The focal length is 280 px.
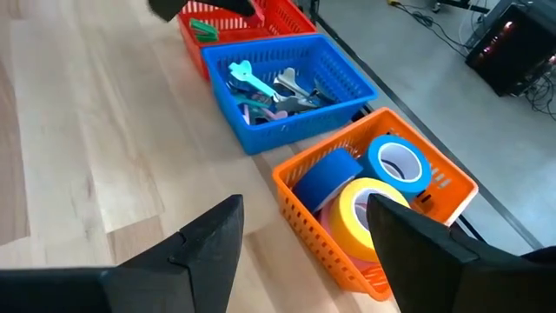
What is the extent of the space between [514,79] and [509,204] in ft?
3.781

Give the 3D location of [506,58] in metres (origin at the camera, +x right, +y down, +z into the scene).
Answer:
(1.693, -0.755, 2.139)

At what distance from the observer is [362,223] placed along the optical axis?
218 millimetres

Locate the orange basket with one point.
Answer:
[304, 204]

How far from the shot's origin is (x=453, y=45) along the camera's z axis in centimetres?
256.6

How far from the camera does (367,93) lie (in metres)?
0.302

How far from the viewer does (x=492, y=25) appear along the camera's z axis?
2.240 m

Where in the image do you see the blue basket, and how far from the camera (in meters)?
[334, 83], 0.336 meters

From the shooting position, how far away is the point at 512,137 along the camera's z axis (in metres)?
1.878

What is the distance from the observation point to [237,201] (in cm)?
9.9

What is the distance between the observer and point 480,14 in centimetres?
279.4

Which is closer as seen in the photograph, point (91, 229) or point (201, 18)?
point (91, 229)

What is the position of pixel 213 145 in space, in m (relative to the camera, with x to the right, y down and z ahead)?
(-0.070, -0.012, 0.283)

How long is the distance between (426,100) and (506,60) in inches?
32.57

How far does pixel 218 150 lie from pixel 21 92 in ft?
0.638

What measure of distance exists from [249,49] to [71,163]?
0.647 ft

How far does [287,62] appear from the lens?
0.342 meters

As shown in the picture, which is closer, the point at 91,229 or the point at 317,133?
the point at 91,229

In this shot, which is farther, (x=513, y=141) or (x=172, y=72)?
(x=513, y=141)
